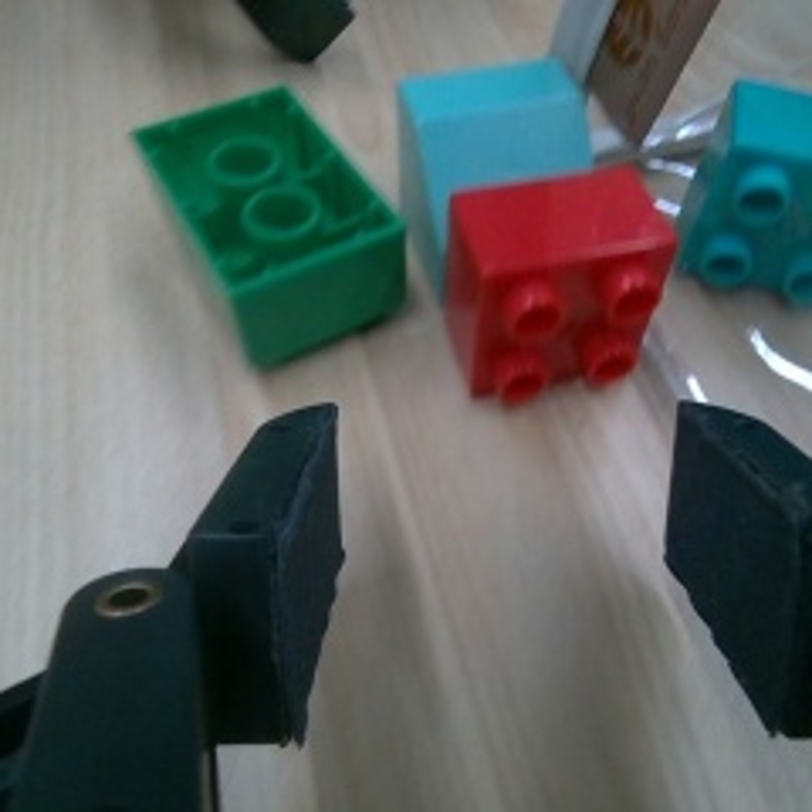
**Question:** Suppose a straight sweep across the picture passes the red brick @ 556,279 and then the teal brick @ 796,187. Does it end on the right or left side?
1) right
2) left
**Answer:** 1

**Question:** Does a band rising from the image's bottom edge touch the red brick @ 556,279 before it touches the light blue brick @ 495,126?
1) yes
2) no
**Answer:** 1

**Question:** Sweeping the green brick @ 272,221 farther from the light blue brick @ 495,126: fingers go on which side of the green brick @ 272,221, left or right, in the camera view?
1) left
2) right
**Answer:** 2

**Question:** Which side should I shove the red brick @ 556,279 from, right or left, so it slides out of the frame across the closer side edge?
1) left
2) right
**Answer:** 1

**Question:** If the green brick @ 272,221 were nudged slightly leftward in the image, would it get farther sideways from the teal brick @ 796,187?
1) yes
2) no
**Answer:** 1

